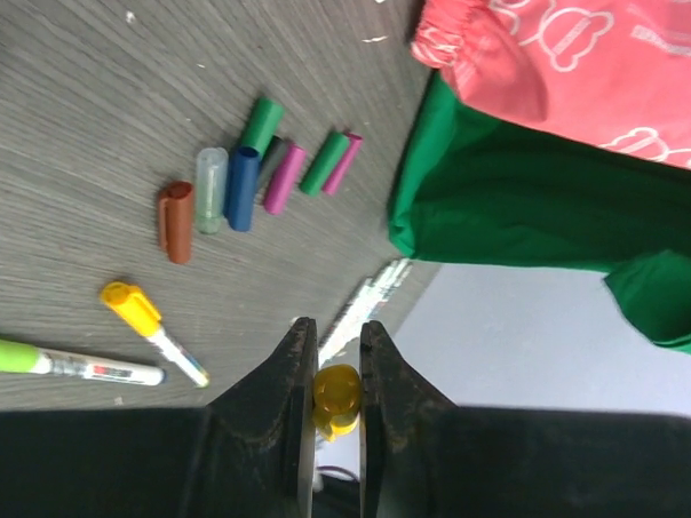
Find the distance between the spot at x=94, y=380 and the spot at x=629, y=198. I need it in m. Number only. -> 0.451
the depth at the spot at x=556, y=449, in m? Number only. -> 0.032
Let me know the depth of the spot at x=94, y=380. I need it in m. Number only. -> 0.243
